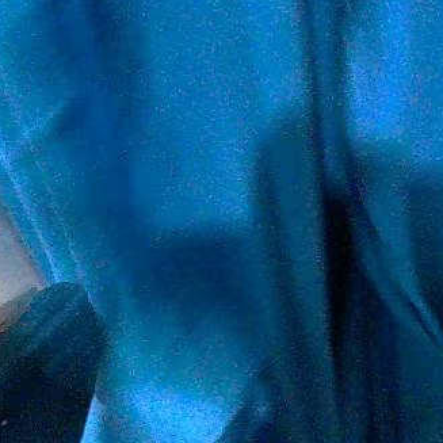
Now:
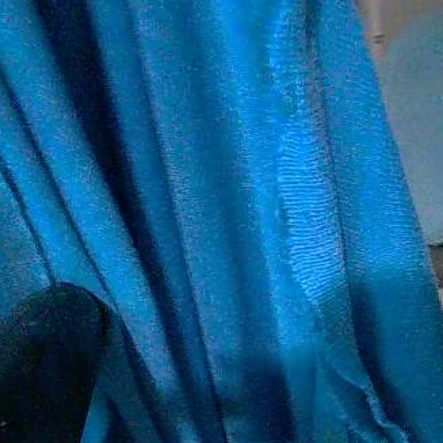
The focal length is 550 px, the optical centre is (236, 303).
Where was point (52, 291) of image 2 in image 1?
on the gripper
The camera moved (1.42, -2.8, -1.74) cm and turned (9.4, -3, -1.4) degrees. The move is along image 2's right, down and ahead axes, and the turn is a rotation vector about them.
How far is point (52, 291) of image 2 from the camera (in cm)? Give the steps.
Match in image 1: it moves with the camera, so can't triangulate
Depth by eye ≈ 8.9 cm
